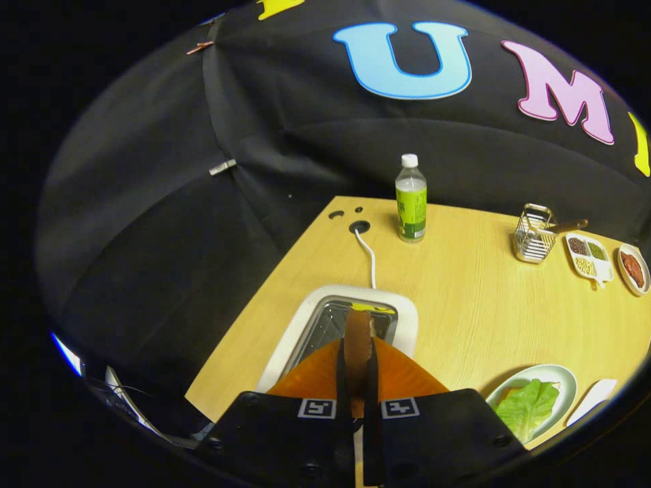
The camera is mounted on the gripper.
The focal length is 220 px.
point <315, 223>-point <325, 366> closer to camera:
point <325, 366>
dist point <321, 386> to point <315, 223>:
56.7cm
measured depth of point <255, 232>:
82.0cm
